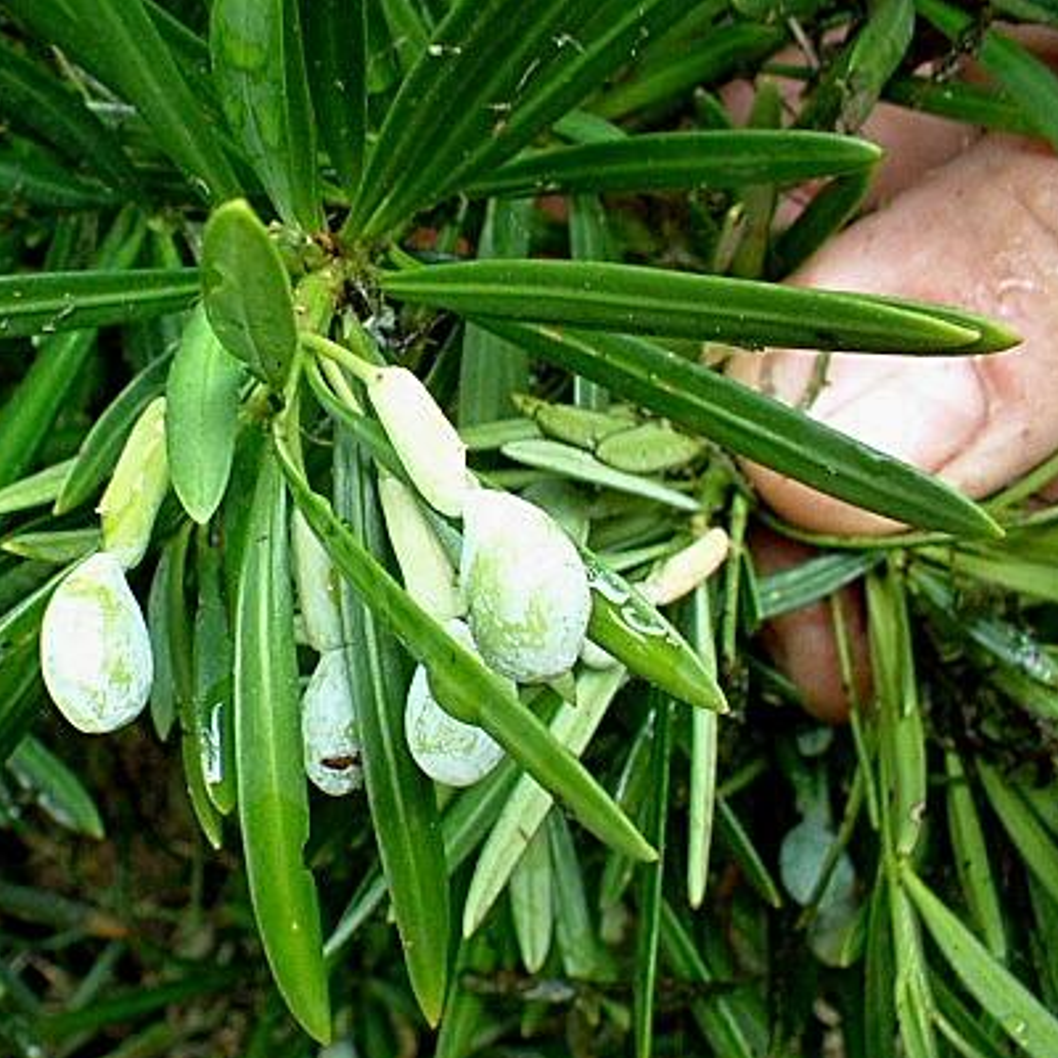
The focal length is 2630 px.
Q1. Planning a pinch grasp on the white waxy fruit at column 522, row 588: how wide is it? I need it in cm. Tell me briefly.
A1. About 0.9 centimetres, judging by the image.

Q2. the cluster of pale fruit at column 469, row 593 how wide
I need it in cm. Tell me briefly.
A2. 4.1 centimetres wide.

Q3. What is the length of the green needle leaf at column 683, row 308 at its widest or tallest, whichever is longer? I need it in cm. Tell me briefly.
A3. About 4.7 centimetres.

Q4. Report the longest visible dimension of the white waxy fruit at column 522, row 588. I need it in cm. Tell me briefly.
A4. Around 1.4 centimetres long.

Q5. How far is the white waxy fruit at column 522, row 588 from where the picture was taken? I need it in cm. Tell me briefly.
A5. I'd say 18.8 centimetres.

